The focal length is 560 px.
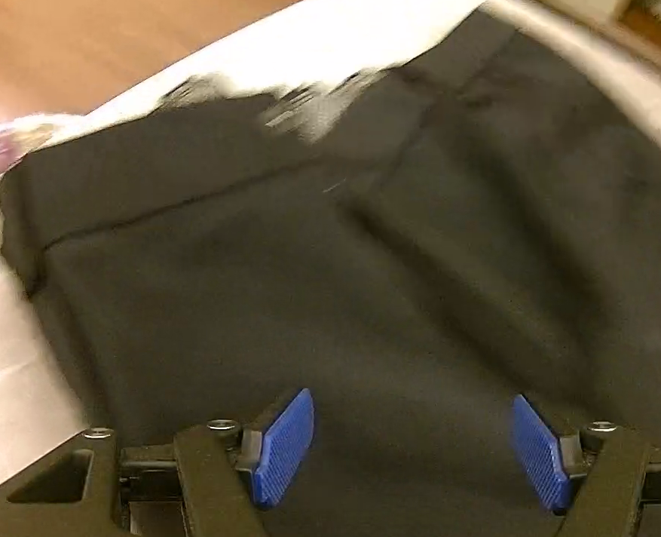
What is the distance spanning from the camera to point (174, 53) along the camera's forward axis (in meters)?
1.078

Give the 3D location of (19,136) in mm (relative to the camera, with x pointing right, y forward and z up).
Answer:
(-316, 493, 129)

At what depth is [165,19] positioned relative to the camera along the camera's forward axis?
45.25 inches

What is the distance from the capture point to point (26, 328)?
0.620 feet

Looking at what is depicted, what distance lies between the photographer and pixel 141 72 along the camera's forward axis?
1021 millimetres

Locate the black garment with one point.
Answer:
(418, 245)

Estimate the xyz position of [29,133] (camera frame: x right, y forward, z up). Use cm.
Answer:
(-30.6, 49.6, 13.2)

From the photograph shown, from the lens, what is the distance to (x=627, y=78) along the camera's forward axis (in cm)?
37.4

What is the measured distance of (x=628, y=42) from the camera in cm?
121.2

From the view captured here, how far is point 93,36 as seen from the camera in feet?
3.527

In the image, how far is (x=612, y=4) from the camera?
1.182 meters
